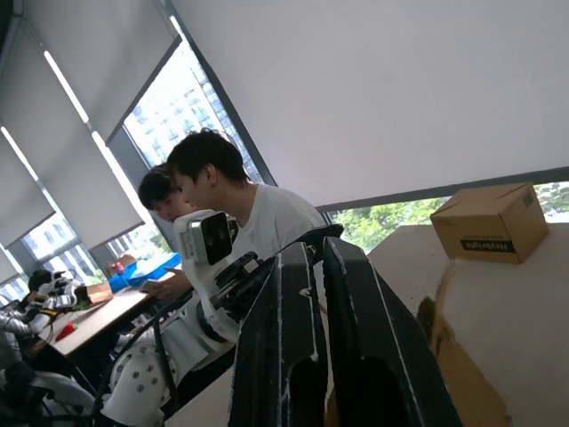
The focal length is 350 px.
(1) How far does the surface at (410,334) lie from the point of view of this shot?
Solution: 6.3 centimeters
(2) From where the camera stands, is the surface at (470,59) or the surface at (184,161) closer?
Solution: the surface at (470,59)
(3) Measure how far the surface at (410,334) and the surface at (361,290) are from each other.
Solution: 1.2 centimeters
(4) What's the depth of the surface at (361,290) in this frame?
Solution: 7.1 centimeters
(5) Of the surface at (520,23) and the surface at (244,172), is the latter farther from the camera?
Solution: yes
